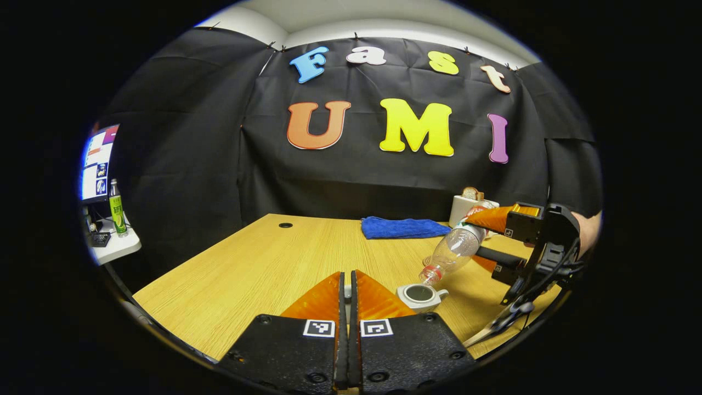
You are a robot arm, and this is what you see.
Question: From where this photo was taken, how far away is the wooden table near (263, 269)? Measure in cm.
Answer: 30.9

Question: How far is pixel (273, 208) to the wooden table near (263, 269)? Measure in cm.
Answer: 53.6

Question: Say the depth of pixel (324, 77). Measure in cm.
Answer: 70.7

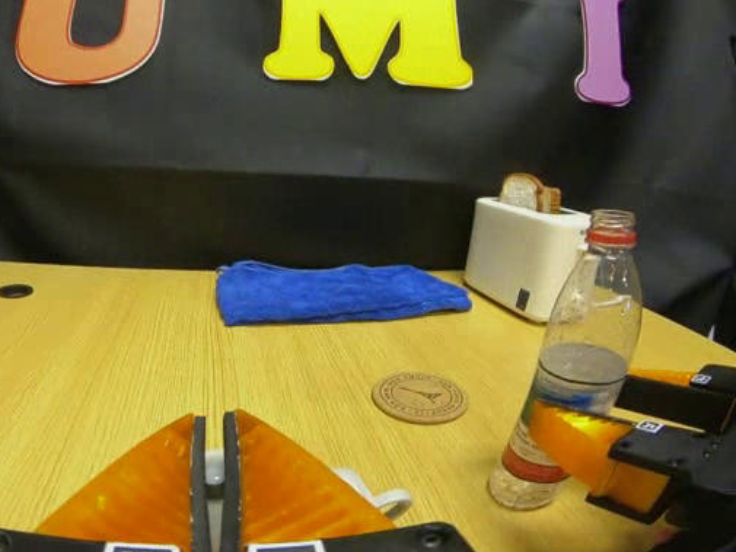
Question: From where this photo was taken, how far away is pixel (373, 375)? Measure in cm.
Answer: 45.5

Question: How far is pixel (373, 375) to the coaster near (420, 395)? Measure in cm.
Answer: 5.9

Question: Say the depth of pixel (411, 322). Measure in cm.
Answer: 59.9

